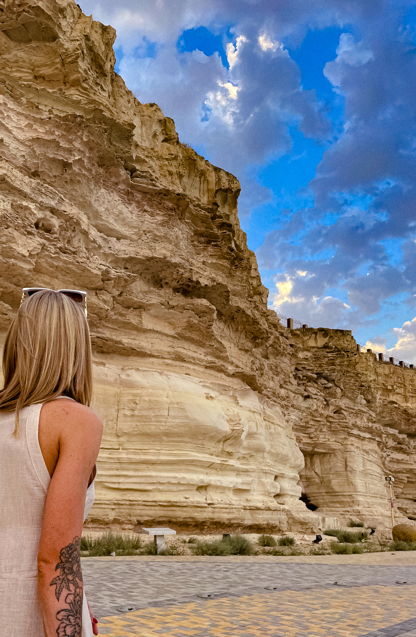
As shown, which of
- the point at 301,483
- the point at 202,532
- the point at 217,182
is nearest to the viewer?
the point at 202,532

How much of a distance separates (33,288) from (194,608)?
4.66 metres

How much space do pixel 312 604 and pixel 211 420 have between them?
9342mm

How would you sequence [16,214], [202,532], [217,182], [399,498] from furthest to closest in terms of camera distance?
[399,498], [217,182], [202,532], [16,214]

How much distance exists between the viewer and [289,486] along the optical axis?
1994 centimetres

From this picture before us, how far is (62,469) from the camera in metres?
1.36

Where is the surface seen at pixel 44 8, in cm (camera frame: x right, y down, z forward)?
(-465, -882, 1358)

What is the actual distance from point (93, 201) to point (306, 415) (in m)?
19.0

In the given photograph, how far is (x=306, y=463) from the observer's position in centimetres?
2941

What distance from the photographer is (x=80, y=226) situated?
43.3 feet

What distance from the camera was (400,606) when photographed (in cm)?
585

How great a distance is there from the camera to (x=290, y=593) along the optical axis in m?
6.39

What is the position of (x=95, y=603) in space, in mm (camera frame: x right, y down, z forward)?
(-1179, 2999, 5023)

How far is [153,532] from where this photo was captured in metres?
10.6

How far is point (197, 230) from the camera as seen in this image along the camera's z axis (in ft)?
61.6

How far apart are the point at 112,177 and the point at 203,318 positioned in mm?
5518

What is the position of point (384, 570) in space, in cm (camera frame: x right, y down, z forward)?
(372, 531, 1009)

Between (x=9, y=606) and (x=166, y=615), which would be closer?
(x=9, y=606)

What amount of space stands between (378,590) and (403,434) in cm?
3385

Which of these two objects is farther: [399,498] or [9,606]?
[399,498]

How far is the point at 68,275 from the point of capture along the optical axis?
13008mm

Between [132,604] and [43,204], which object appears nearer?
[132,604]

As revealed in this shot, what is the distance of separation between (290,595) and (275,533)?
11434mm
